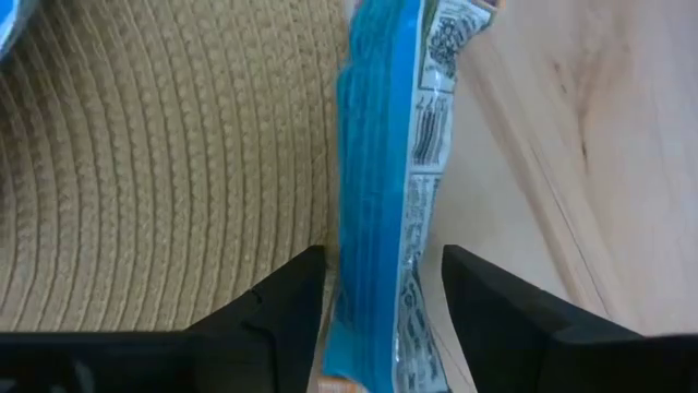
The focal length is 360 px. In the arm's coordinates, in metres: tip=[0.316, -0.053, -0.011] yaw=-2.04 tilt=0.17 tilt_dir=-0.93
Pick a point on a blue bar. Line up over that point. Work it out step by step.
Blue bar: at (382, 186)
Going straight down, the gripper lands at: (385, 258)
Offset right in the picture: about -0.005 m
Offset up in the picture: about 0.027 m
Picture right, in the arm's axes = (cos(yaw), sin(yaw)) = (cos(-2.04), sin(-2.04)) = (-0.452, -0.892)
Picture up, in the arm's axes = (-sin(yaw), cos(yaw)) = (0.892, -0.452)
Move = offset right * picture right + offset up * picture up = -0.005 * (-0.452, -0.892) + 0.027 * (0.892, -0.452) = (0.026, -0.008) m
Goal = tip + move = (0.316, -0.053) + (0.026, -0.008) = (0.342, -0.061) m
Distance to move = sqrt(0.026^2 + (-0.008)^2) = 0.027 m
Lined up before moving (within 0.02 m)? 0.027 >= 0.02, so no
